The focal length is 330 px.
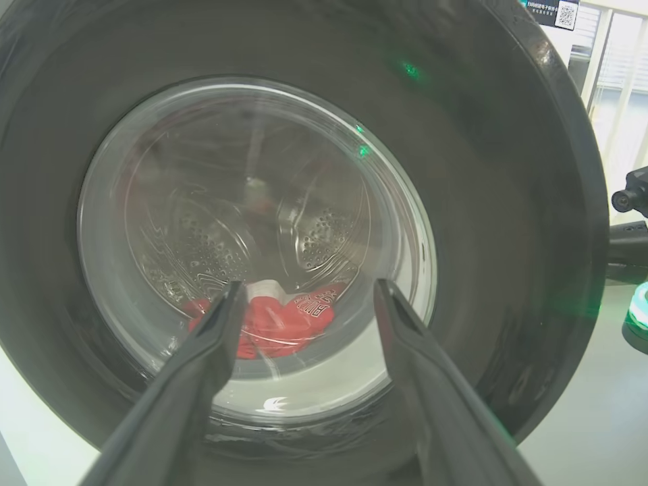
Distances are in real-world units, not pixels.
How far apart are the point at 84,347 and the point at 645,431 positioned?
3.369 ft

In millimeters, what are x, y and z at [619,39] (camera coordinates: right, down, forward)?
(1071, -735, 1146)

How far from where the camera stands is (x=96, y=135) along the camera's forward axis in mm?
255

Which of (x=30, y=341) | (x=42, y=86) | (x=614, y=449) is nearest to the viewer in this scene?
(x=42, y=86)

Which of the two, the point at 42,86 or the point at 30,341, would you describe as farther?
the point at 30,341

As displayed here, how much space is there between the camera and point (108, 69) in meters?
0.224

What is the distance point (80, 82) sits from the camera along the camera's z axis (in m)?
0.221

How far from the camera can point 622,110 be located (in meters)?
1.264

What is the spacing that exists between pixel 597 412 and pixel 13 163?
1.075m

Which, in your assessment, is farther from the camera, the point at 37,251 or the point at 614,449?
the point at 614,449

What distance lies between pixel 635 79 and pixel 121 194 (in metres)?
1.751

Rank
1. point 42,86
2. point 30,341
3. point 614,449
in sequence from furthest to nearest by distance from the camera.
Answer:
point 614,449 → point 30,341 → point 42,86

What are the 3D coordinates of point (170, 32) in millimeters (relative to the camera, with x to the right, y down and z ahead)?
(-108, -148, 218)

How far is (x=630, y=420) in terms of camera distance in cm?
71.4

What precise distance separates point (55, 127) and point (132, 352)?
0.216 metres

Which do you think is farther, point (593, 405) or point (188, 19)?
point (593, 405)

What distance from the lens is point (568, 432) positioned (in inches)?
26.89

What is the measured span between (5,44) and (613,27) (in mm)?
1679

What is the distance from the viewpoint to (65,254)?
27.8 centimetres

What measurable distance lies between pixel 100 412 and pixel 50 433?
10.0 cm

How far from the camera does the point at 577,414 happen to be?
0.731 m

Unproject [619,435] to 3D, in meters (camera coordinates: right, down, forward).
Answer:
(0.610, 0.399, 0.678)

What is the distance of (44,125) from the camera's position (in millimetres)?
226
